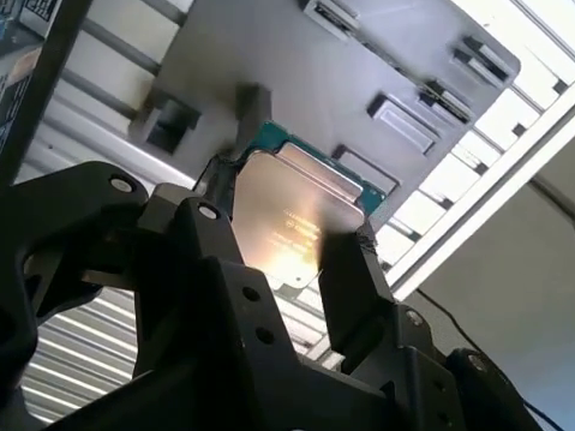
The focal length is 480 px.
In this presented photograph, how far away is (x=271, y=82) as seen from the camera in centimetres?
34.6

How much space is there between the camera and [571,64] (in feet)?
1.171

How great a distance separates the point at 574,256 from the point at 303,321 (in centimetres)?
130.4

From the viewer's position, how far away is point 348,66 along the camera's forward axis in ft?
1.125

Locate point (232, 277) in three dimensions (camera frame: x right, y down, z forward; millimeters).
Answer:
(-10, 11, 86)

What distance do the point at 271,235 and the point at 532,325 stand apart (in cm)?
171.5

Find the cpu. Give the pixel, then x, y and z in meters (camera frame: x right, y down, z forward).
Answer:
[293, 217], at (0.002, 0.001, 0.146)

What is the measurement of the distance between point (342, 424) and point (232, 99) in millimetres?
303

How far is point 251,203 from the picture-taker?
14.2 cm

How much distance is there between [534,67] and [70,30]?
0.328 metres

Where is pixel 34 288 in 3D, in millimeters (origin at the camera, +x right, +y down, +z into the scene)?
(-45, 13, 82)

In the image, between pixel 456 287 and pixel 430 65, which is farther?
pixel 456 287

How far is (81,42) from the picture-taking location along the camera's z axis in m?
0.329

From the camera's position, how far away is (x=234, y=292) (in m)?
0.083

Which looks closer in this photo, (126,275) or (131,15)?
(126,275)

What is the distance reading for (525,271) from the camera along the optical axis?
1476 mm

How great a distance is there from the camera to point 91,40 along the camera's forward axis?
0.328 m

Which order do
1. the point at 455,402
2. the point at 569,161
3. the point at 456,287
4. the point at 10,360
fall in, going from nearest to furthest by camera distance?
the point at 10,360 < the point at 455,402 < the point at 569,161 < the point at 456,287
